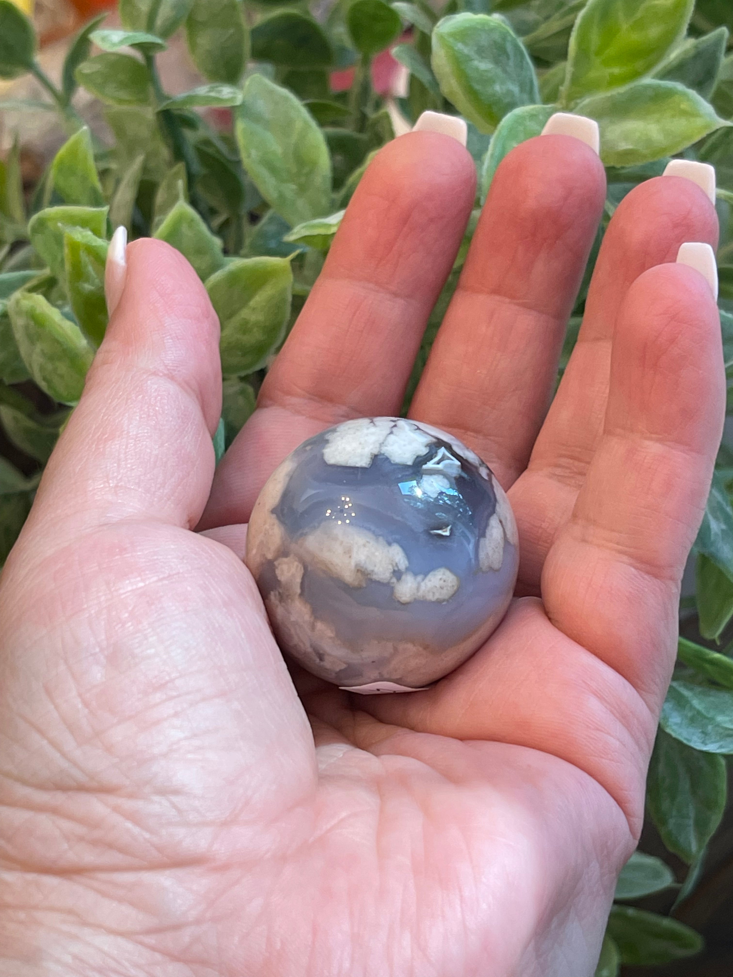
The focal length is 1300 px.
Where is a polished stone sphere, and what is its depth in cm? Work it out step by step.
Position in the image: (383, 554)
Edges: (373, 417), (391, 691)
Size in the image = √((391 − 373)² + (691 − 417)²) = 275 px
Real size ≈ 4.0 cm
Distance = focal length × real size ÷ size in the image = 1300 × 4.0 ÷ 275 = 18.9 cm
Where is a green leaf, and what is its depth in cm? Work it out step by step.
Position in the image: (283, 150)
Edges: (250, 76), (313, 217)
Size in the image = √((313 − 250)² + (217 − 76)²) = 154 px
Real size ≈ 2.5 cm
Distance = focal length × real size ÷ size in the image = 1300 × 2.5 ÷ 154 = 21.1 cm
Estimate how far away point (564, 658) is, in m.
0.19
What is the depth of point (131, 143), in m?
0.24
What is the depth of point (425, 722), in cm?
20.0
